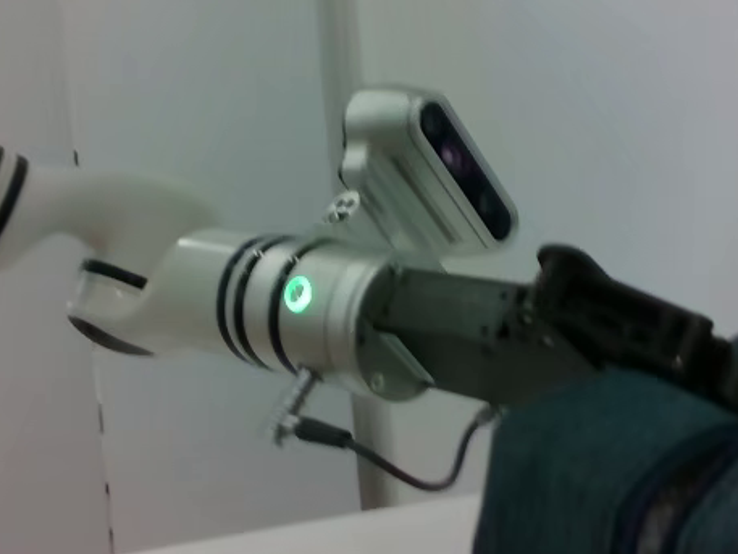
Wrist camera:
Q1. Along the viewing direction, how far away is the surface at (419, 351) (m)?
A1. 0.35 m

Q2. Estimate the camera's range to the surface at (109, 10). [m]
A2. 1.40 m

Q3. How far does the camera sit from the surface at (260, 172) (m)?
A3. 1.42 m

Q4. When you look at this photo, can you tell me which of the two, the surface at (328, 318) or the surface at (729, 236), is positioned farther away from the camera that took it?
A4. The surface at (729, 236)

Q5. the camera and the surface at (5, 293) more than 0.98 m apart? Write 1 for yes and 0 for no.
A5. 1

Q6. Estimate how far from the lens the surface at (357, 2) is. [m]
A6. 1.34 m

